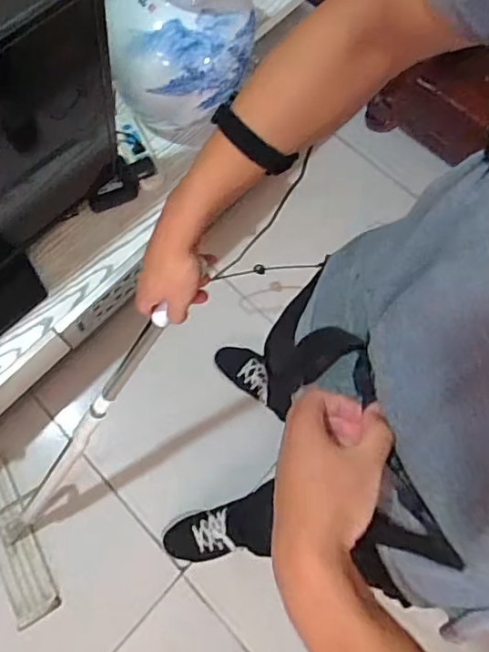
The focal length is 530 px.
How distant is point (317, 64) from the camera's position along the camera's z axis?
41.9 centimetres

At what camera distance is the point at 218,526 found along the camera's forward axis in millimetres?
1339

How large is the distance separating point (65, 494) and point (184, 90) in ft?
3.365

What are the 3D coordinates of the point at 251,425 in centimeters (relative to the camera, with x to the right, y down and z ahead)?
(-0.4, 22.9, 143.6)

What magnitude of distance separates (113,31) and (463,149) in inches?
51.50

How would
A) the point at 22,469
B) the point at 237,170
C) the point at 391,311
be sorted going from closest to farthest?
the point at 391,311 < the point at 237,170 < the point at 22,469

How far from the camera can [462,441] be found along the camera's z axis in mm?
370

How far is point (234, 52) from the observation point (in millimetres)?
851

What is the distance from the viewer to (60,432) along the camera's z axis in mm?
1361

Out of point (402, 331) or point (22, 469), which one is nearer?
point (402, 331)

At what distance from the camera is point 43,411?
139.5 cm

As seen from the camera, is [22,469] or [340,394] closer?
[340,394]

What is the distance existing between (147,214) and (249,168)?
0.650 m

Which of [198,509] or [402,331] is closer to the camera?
[402,331]

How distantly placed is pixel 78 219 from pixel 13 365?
0.323 metres

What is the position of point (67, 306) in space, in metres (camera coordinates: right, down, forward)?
(-0.365, -0.046, 1.030)

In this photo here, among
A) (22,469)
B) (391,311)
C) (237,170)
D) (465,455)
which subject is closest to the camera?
(465,455)

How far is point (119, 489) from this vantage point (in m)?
1.387

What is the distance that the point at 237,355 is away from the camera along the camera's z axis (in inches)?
57.67

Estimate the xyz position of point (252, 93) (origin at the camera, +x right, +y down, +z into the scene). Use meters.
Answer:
(0.005, -0.208, 0.442)

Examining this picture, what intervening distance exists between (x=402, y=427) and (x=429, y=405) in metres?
0.051

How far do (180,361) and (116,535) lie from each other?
0.440m

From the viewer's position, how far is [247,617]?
1.376 meters
